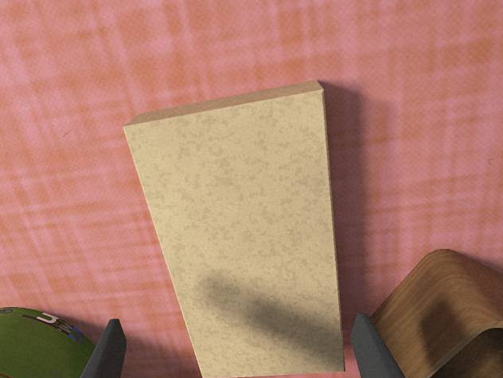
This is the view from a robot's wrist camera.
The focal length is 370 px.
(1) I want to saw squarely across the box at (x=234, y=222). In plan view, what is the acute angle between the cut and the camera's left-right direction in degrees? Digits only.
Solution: 14
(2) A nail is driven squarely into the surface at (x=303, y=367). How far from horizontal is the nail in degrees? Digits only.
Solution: 90
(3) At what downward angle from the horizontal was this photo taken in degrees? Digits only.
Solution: 67
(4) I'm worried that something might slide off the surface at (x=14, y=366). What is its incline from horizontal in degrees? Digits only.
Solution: 83
